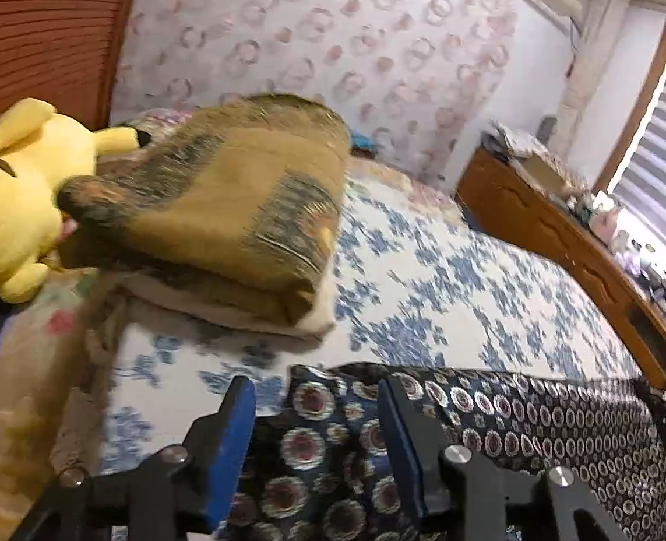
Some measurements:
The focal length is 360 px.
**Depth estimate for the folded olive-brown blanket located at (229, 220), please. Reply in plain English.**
The z-distance from the camera to the folded olive-brown blanket located at (229, 220) is 19.0 cm.

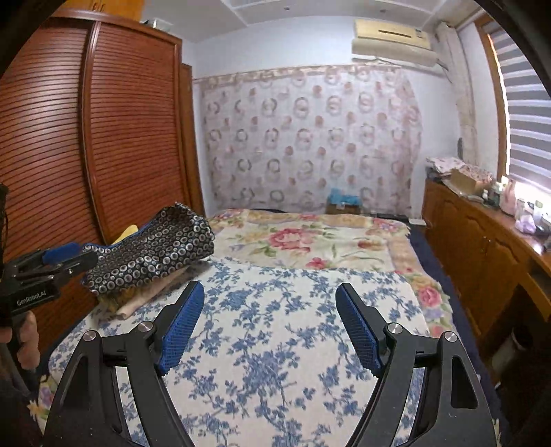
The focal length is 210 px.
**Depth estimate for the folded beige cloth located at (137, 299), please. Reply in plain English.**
The z-distance from the camera to the folded beige cloth located at (137, 299) is 39.5 cm.

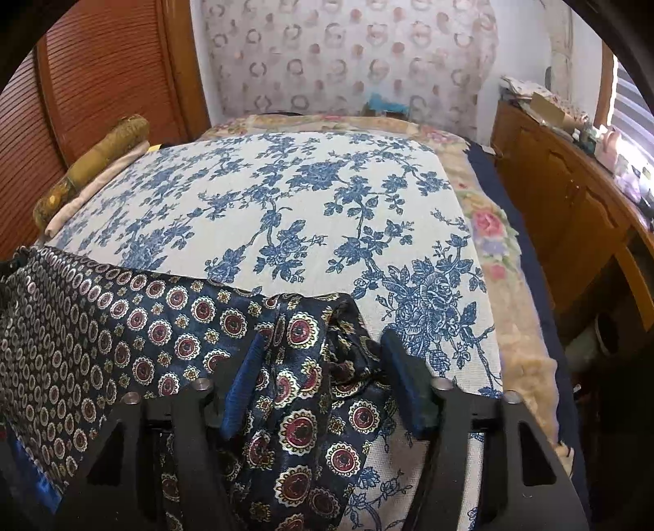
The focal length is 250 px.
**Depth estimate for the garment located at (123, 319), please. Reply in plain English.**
The z-distance from the camera to the garment located at (123, 319) is 12.8 cm.

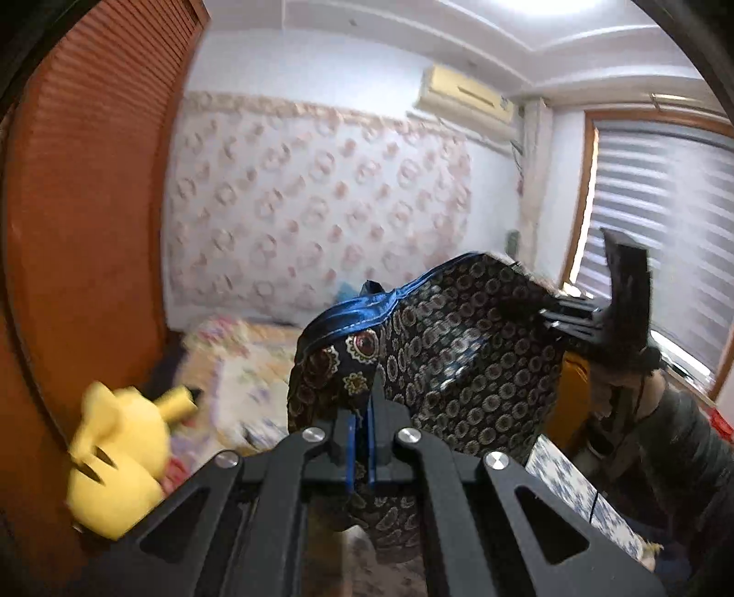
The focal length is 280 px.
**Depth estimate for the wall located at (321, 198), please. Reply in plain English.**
The z-distance from the camera to the wall located at (321, 198) is 186.2 cm.

